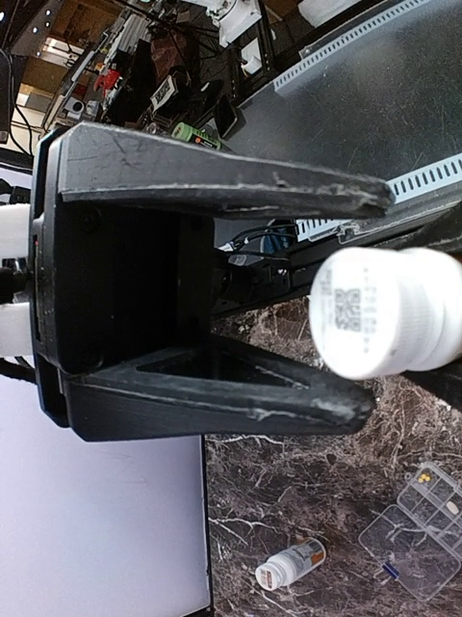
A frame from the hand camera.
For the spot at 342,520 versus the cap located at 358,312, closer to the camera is the cap located at 358,312.
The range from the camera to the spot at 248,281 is 54.6 centimetres.
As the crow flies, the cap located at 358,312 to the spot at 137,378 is 5.7 centimetres.
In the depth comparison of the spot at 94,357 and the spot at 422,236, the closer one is the spot at 422,236.
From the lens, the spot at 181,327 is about 12.5 centimetres away.
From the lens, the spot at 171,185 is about 6.6 centimetres away.
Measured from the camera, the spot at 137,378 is 8.4 centimetres away.
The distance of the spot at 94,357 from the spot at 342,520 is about 44.4 centimetres.
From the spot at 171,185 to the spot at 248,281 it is 48.3 centimetres.
